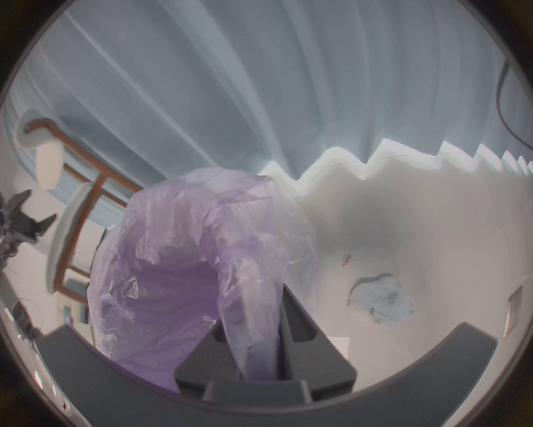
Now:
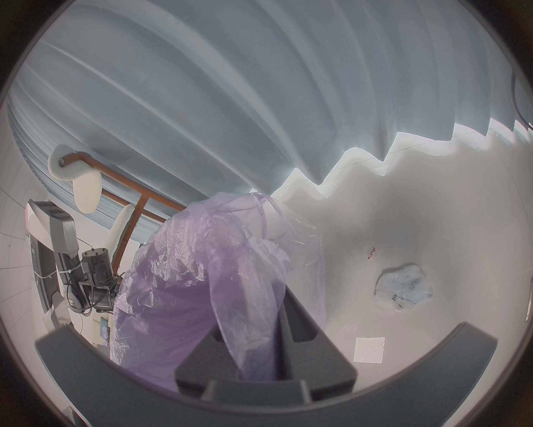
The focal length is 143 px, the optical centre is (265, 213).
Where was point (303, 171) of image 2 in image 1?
[281, 165]
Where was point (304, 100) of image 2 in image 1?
[293, 86]
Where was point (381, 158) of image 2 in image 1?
[365, 162]
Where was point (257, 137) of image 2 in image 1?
[234, 120]
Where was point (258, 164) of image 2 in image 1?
[232, 151]
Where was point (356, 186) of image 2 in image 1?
[334, 188]
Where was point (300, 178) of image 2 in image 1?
[277, 172]
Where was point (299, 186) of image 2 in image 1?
[274, 181]
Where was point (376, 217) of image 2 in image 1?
[353, 223]
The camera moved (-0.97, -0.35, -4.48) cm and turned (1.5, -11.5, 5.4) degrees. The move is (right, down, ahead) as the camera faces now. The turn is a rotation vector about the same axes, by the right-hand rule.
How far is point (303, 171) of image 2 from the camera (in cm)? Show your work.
Same point in image 1: (281, 165)
Lens distortion: small
Without the rotation = (281, 165) rotated by (-1.5, 11.5, -5.4) degrees = (306, 165)
Disparity in y = 165 - 171 = -6 px, too small to triangulate
Depth by eye ≈ 42.3 cm
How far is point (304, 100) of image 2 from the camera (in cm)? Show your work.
Same point in image 1: (293, 86)
Lens distortion: too large to triangulate
Depth by eye ≈ 27.4 cm
